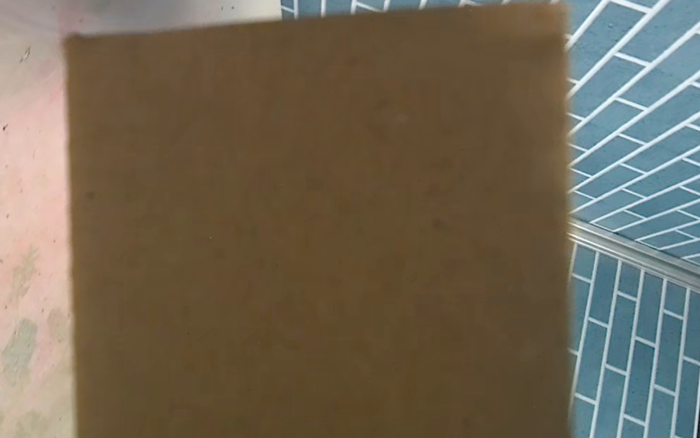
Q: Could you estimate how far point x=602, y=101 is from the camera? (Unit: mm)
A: 602 mm from the camera.
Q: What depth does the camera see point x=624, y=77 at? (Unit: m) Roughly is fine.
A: Its depth is about 0.55 m.
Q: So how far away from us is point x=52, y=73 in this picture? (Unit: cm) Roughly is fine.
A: About 24 cm from the camera.
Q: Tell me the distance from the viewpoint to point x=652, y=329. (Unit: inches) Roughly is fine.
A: That's 36 in.
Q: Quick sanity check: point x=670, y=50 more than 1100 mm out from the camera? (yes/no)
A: no
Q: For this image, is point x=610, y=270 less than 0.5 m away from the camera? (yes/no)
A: no
